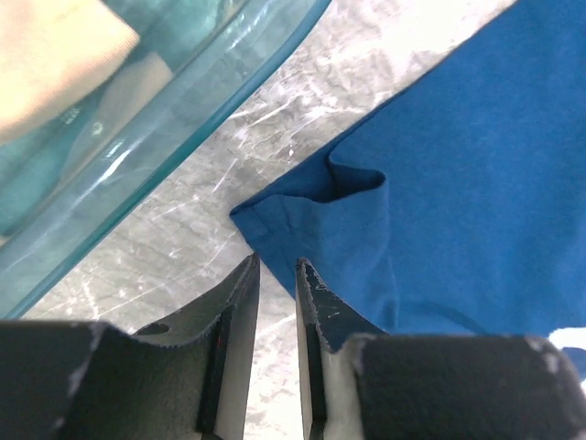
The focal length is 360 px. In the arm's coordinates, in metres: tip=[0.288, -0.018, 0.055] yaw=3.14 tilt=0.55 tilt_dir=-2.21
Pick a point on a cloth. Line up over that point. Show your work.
Cloth: at (438, 214)
Going straight down, the gripper lands at: (251, 220)
Offset right in the picture ≈ 0.120 m
Offset up in the picture ≈ -0.014 m
Picture right, in the arm's axes = (cos(yaw), sin(yaw)) = (cos(3.14), sin(3.14)) = (-1.000, 0.002)
Picture up, in the arm's axes = (-sin(yaw), cos(yaw)) = (-0.002, -1.000)
Move = offset right × picture right + offset up × picture up = 0.120 × (-1.000, 0.002) + (-0.014) × (-0.002, -1.000) = (-0.120, 0.014) m
New position = tip + move = (0.288, -0.018) + (-0.120, 0.014) = (0.168, -0.004) m
Distance to move = √((-0.120)² + 0.014²) = 0.121 m
Lined up already (within 0.02 m)? 0.121 ≥ 0.02, so no
